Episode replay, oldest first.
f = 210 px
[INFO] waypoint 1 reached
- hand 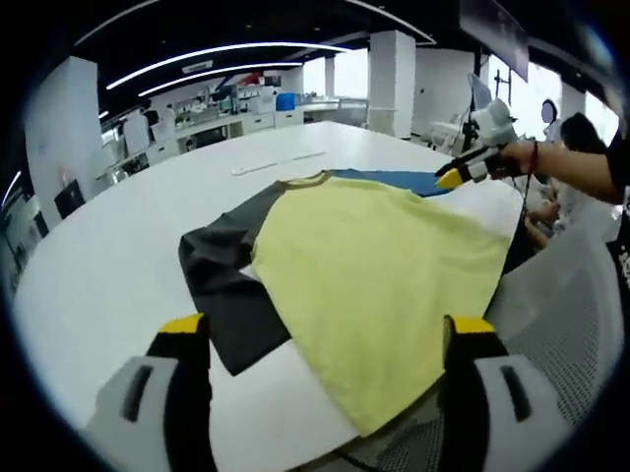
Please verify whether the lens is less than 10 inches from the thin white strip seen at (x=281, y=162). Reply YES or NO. NO
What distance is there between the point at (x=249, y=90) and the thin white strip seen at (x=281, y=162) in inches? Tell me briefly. Looks like 249.8 inches.
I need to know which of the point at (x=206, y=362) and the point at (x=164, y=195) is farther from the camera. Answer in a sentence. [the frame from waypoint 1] The point at (x=164, y=195) is more distant.
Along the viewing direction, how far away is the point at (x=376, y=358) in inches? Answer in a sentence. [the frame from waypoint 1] It's 6.3 inches away.
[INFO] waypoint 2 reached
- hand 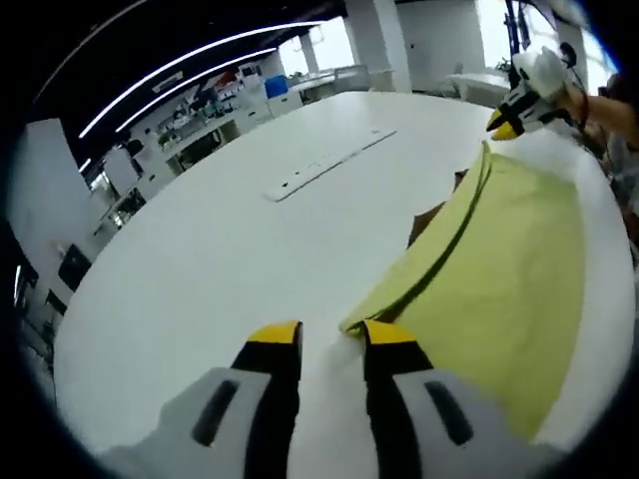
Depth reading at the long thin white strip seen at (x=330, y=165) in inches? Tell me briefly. Roughly 13.5 inches.
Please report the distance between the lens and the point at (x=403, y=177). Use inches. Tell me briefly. Maybe 10.7 inches.
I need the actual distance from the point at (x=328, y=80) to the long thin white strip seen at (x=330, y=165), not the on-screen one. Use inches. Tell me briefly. Straight line: 109.8 inches.
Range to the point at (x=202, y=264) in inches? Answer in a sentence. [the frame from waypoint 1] I'd estimate 8.8 inches.
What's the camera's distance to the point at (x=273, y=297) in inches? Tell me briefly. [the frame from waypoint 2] Roughly 7.5 inches.
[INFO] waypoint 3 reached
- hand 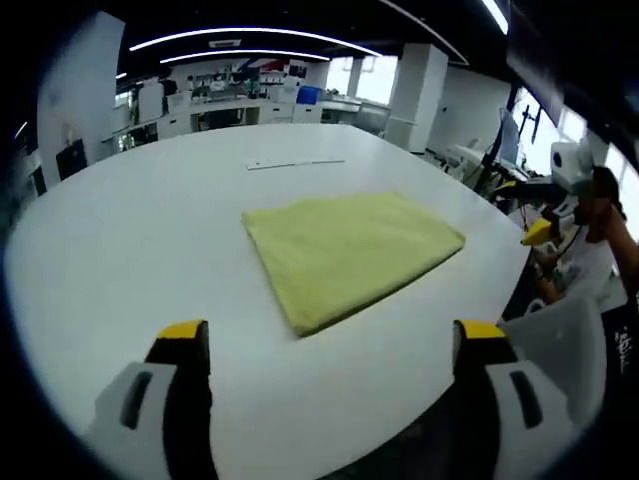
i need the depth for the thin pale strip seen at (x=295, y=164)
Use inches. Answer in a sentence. The camera is 21.8 inches from the thin pale strip seen at (x=295, y=164).
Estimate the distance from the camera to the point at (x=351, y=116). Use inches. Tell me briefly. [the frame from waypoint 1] 102.8 inches from the camera.
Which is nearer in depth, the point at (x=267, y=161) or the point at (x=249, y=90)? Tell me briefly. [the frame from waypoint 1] The point at (x=267, y=161).
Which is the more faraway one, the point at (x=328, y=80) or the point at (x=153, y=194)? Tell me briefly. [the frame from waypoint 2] The point at (x=328, y=80), I'd say.
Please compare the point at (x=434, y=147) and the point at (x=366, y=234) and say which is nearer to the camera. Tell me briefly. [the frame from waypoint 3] Going with the point at (x=366, y=234).
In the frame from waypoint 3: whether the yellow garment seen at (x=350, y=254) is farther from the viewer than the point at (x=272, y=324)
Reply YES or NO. YES
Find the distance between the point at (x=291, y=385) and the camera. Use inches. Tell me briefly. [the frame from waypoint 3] 6.3 inches, roughly.
